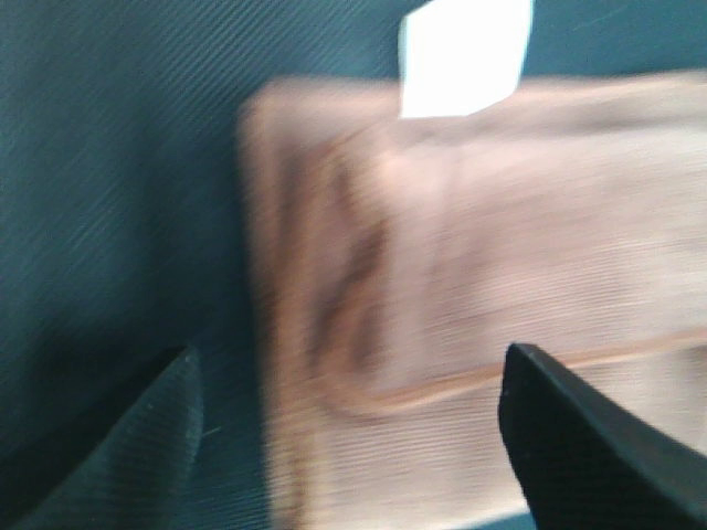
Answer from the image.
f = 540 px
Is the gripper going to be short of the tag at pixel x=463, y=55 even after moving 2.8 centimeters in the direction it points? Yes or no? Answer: yes
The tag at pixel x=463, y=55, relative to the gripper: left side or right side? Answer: right
